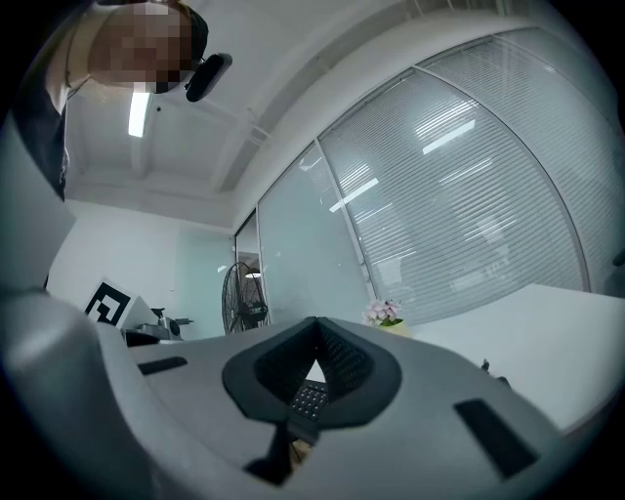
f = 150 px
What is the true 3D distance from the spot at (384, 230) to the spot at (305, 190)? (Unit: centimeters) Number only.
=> 72.5
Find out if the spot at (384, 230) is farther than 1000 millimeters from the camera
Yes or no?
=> no
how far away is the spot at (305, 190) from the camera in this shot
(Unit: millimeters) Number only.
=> 1154
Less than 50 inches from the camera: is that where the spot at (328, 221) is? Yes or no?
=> yes
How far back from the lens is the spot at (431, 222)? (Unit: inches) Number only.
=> 22.0
